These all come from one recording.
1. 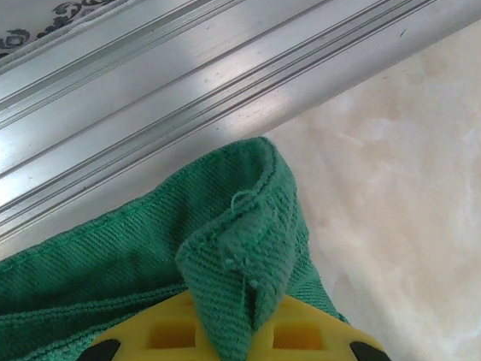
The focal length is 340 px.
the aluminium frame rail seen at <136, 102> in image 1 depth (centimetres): 10.8
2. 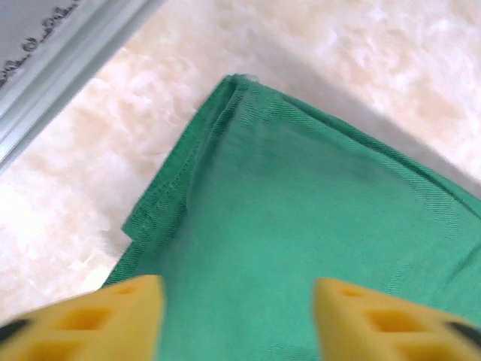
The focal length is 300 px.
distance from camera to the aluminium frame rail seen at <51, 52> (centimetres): 21.8
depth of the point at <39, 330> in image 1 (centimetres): 9.7
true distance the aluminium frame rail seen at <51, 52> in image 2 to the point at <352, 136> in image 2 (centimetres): 24.0
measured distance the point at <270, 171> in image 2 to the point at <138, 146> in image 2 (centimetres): 10.3
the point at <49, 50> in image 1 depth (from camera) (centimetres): 10.5
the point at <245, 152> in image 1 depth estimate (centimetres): 10.4
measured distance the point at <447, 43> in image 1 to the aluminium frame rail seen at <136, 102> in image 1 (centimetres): 11.0
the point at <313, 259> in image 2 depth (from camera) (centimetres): 23.6
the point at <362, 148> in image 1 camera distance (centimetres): 11.9
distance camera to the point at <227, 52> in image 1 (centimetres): 11.1
